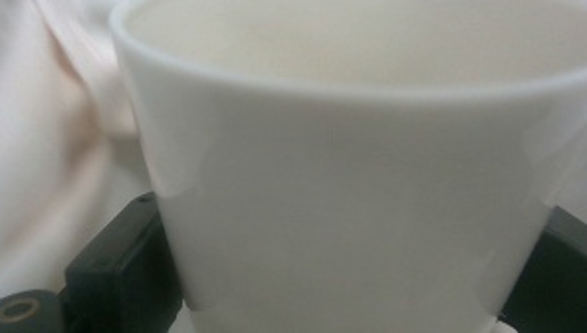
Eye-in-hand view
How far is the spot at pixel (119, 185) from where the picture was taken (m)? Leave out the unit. 0.154
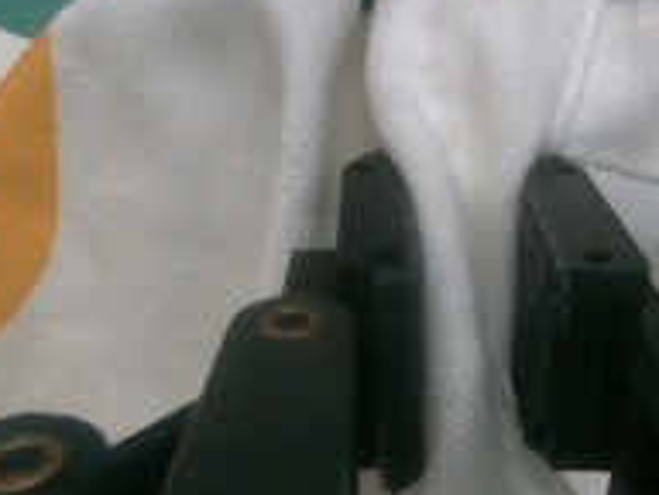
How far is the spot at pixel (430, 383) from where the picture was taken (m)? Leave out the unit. 0.084
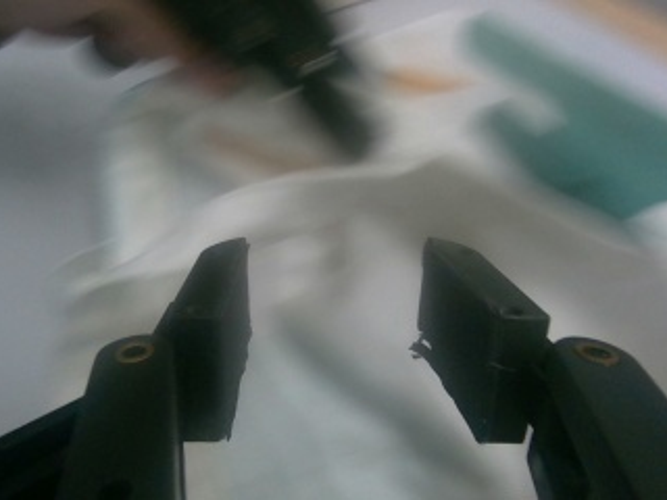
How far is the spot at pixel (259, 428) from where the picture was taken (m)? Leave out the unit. 0.176
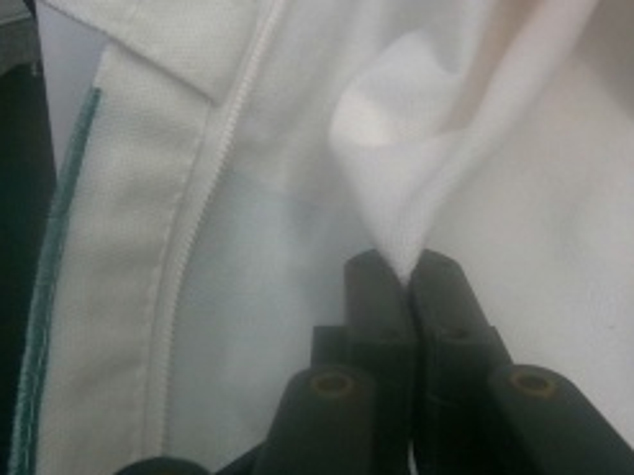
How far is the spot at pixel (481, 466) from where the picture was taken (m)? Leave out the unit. 0.076
